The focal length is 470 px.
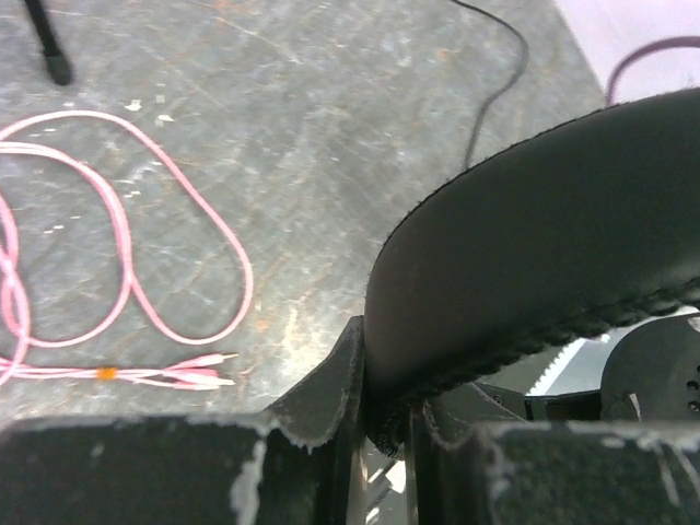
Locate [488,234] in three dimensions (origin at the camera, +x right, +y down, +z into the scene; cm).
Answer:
(2.1, -0.4, 7.1)

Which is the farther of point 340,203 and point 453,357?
point 340,203

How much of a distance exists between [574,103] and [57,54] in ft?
2.036

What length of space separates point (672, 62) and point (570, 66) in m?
0.140

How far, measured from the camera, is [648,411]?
16.2 cm

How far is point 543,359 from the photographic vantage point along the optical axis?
0.555m

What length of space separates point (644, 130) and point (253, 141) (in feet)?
1.392

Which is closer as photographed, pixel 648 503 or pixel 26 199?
pixel 648 503

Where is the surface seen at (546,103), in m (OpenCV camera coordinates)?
(0.273, -0.221, 0.633)

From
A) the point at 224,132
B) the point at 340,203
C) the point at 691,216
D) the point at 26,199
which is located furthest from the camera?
the point at 340,203

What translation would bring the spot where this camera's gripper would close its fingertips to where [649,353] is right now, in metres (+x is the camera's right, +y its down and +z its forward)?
(0.101, 0.016, 0.019)

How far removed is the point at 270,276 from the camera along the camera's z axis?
0.442 metres

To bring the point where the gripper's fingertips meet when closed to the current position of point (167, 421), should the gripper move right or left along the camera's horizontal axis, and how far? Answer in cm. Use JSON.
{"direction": "left", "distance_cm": 2.5}

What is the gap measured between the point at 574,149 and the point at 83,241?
400 mm

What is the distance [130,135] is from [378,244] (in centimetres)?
24.5

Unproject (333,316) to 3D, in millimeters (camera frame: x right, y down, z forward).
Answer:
(-15, 52, 459)

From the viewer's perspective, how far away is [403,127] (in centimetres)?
52.7

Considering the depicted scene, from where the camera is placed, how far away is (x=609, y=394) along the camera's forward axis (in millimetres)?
169

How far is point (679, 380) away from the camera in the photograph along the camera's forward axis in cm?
16.0

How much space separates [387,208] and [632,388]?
358mm

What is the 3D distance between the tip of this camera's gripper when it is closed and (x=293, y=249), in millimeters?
313

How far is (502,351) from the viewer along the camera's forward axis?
0.217 feet

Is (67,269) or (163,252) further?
(163,252)

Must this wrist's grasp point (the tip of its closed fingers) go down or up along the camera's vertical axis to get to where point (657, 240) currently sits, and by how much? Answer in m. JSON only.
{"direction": "up", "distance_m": 0.022}

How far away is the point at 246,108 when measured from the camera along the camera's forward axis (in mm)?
456

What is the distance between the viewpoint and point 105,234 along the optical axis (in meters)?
0.393

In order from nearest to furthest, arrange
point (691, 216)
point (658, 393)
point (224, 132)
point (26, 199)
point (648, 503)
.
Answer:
point (648, 503)
point (691, 216)
point (658, 393)
point (26, 199)
point (224, 132)
